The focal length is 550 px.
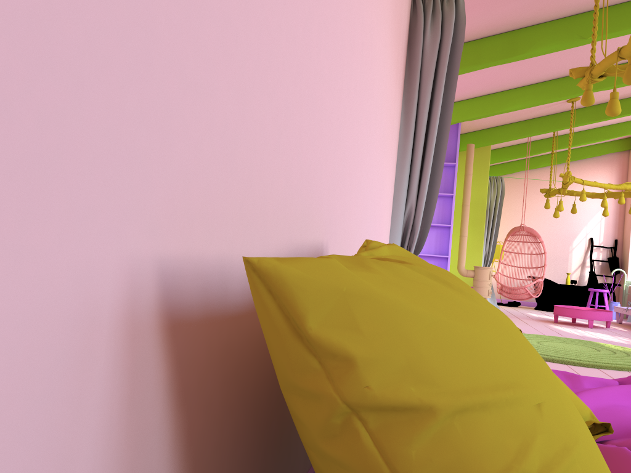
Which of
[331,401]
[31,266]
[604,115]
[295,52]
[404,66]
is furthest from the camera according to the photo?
[604,115]

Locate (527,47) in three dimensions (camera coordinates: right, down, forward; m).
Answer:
(2.09, -1.92, 5.39)

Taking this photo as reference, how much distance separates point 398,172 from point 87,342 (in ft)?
11.2

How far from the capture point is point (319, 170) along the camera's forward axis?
58.6 inches

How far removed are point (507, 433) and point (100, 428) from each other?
48 centimetres

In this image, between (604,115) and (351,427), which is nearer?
(351,427)

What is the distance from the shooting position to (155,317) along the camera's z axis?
671mm

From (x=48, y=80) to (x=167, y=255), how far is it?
277 millimetres

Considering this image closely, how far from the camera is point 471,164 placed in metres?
8.92

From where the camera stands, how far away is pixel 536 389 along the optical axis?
761 millimetres

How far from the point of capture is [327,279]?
2.09ft

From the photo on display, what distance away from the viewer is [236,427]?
991 millimetres

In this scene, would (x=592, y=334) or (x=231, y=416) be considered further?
(x=592, y=334)

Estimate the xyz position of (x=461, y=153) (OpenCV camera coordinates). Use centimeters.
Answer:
(278, -169, 1037)

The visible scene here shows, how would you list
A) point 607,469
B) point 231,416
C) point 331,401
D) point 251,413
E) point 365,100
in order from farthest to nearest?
point 365,100 → point 251,413 → point 231,416 → point 607,469 → point 331,401

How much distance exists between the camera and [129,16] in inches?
22.4

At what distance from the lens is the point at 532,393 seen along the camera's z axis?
29.3 inches

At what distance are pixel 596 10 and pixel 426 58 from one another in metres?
1.71

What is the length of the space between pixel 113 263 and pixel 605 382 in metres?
1.94

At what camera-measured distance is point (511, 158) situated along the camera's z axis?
11.2 m

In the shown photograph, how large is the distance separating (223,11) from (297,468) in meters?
1.21

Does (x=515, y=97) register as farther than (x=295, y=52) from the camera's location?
Yes

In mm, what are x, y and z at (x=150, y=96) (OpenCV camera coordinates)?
(-187, -166, 618)
